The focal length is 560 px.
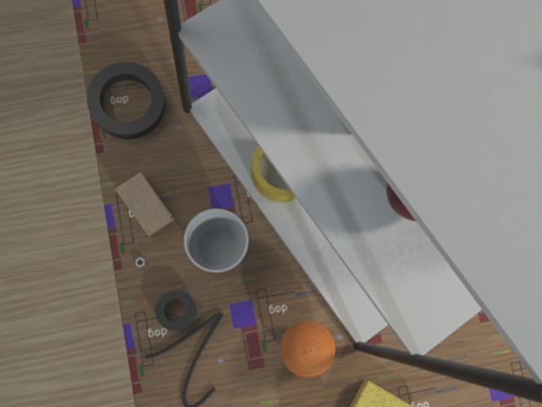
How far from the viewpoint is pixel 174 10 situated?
0.577 meters

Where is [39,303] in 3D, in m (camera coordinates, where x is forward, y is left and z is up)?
(1.522, 0.639, -0.276)

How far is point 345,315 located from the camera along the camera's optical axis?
82.0 centimetres

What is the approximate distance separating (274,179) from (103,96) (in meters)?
0.290

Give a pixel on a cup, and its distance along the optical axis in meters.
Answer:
[216,240], 0.829 meters

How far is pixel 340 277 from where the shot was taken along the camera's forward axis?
32.70 inches

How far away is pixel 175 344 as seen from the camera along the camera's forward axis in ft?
2.604

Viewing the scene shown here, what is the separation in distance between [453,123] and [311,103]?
268 mm

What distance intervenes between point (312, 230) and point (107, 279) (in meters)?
0.897

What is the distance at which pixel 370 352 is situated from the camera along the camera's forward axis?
0.729m

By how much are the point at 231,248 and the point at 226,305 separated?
0.274ft

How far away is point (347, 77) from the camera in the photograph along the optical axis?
0.370m

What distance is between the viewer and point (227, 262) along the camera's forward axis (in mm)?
808

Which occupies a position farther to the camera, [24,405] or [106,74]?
[24,405]

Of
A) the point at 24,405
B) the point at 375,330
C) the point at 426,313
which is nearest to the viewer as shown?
the point at 426,313

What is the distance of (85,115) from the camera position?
5.363ft

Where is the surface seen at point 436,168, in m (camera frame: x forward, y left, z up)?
(0.364, -0.107, 0.022)
